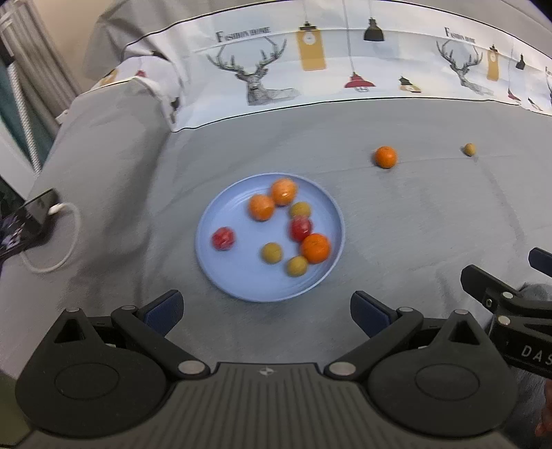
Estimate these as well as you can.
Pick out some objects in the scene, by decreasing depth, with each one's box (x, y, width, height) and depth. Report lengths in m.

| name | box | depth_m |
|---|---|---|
| orange fruit | [374, 146, 24, 23] | 0.381 |
| small yellow-green fruit | [464, 143, 12, 14] | 0.374 |
| orange fruit | [271, 178, 26, 28] | 0.359 |
| orange fruit | [248, 194, 27, 27] | 0.355 |
| small yellow-green fruit | [289, 201, 22, 17] | 0.352 |
| red round fruit | [211, 227, 24, 23] | 0.338 |
| blue plate | [195, 173, 150, 129] | 0.333 |
| red round fruit | [289, 216, 24, 27] | 0.333 |
| small yellow-green fruit | [261, 242, 22, 22] | 0.326 |
| orange fruit | [300, 233, 31, 31] | 0.312 |
| small yellow-green fruit | [286, 256, 22, 21] | 0.308 |

